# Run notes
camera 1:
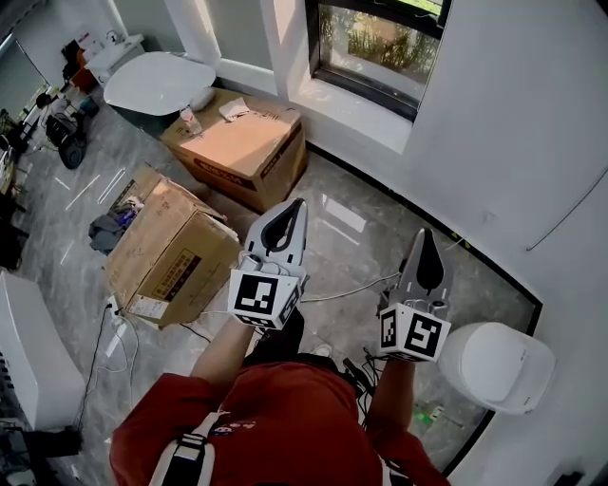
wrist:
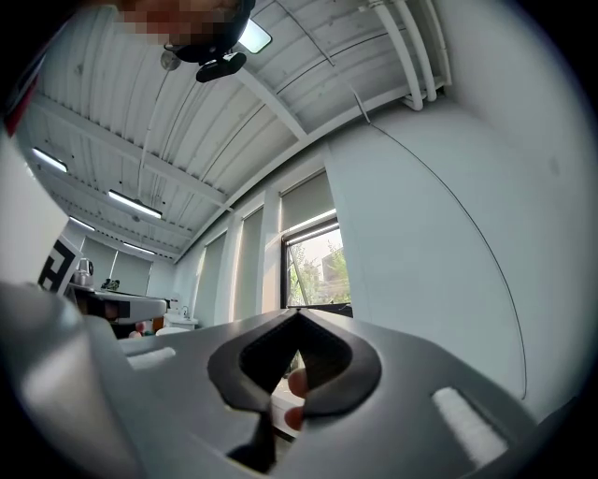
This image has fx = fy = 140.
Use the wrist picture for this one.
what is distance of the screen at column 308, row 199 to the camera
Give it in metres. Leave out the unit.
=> 1.49
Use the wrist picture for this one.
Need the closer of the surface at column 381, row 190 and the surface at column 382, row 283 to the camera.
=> surface at column 382, row 283
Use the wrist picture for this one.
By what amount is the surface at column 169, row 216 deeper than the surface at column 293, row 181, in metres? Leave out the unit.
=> 0.92
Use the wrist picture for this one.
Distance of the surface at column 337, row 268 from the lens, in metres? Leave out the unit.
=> 1.35
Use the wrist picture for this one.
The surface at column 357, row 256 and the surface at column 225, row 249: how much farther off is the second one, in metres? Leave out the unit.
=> 1.26
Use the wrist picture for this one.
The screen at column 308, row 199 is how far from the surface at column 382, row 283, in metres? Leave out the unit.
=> 1.11
